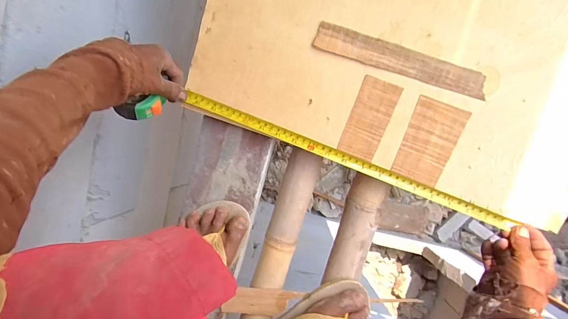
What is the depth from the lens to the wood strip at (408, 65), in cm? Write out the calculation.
Edge pixels: (315, 33), (483, 87)
Actual size across the line of sight ≈ 22.8 cm
Apparent size = √((483 − 315)² + (87 − 33)²) = 176 px
Focal length ≈ 330 px
Depth = focal length × actual size / apparent size = 330 × 22.8 / 176 = 42.8 cm
